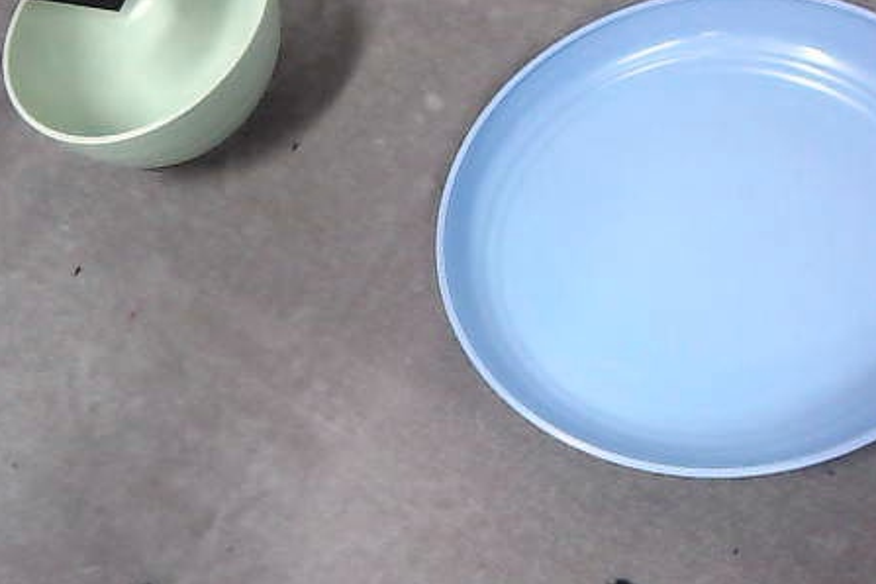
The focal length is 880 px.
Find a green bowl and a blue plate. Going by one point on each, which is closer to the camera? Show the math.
Green bowl: pixel (142, 85), depth ≈ 43.6 cm
Blue plate: pixel (716, 226), depth ≈ 34.6 cm
Compare the depths: 34.6 < 43.6
Closer: blue plate
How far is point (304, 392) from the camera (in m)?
0.374
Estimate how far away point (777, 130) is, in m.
0.351
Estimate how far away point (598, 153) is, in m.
0.371
